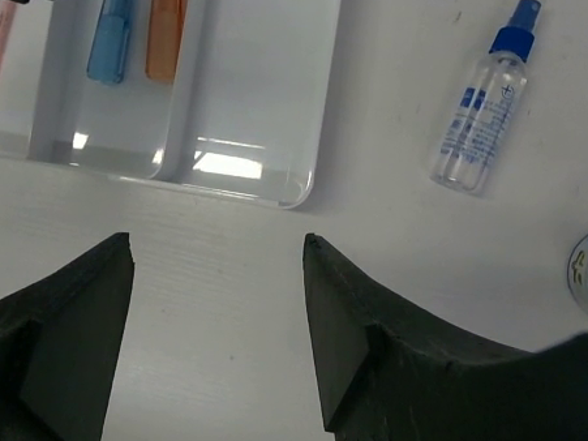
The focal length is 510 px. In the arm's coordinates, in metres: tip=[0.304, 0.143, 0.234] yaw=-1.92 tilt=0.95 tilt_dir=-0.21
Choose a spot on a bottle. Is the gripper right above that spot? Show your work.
Bottle: pixel (484, 112)
Where the gripper would land: (288, 226)
Error right in the picture: about 0.124 m
Error up in the picture: about 0.072 m
Picture right, in the arm's axes = (cos(yaw), sin(yaw)) = (cos(-1.92), sin(-1.92)) = (-0.342, -0.940)
Picture up, in the arm's axes = (-sin(yaw), cos(yaw)) = (0.940, -0.342)
Move = error right * picture right + error up * picture up = 0.124 * (-0.342, -0.940) + 0.072 * (0.940, -0.342) = (0.025, -0.141) m
Target = tip + move = (0.304, 0.143) + (0.025, -0.141) = (0.329, 0.002) m
Length of the move = sqrt(0.025^2 + (-0.141)^2) = 0.143 m
Lined up (within 0.02 m)? 0.143 >= 0.02, so no
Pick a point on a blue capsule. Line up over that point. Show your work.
Blue capsule: pixel (110, 33)
Where the gripper would land: (288, 226)
Error right in the picture: about -0.127 m
Error up in the picture: about 0.139 m
Picture right, in the arm's axes = (cos(yaw), sin(yaw)) = (cos(-1.92), sin(-1.92)) = (-0.342, -0.940)
Picture up, in the arm's axes = (-sin(yaw), cos(yaw)) = (0.940, -0.342)
Move = error right * picture right + error up * picture up = -0.127 * (-0.342, -0.940) + 0.139 * (0.940, -0.342) = (0.174, 0.072) m
Target = tip + move = (0.304, 0.143) + (0.174, 0.072) = (0.478, 0.215) m
Length of the move = sqrt(0.174^2 + 0.072^2) = 0.188 m
Lined up before moving (within 0.02 m)? 0.188 >= 0.02, so no
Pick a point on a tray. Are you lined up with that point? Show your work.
Tray: pixel (277, 67)
Where the gripper would land: (288, 226)
Error right in the picture: about -0.007 m
Error up in the picture: about 0.112 m
Picture right, in the arm's axes = (cos(yaw), sin(yaw)) = (cos(-1.92), sin(-1.92)) = (-0.342, -0.940)
Picture up, in the arm's axes = (-sin(yaw), cos(yaw)) = (0.940, -0.342)
Move = error right * picture right + error up * picture up = -0.007 * (-0.342, -0.940) + 0.112 * (0.940, -0.342) = (0.108, -0.032) m
Target = tip + move = (0.304, 0.143) + (0.108, -0.032) = (0.412, 0.111) m
Length of the move = sqrt(0.108^2 + (-0.032)^2) = 0.113 m
Lined up (within 0.02 m)? 0.113 >= 0.02, so no
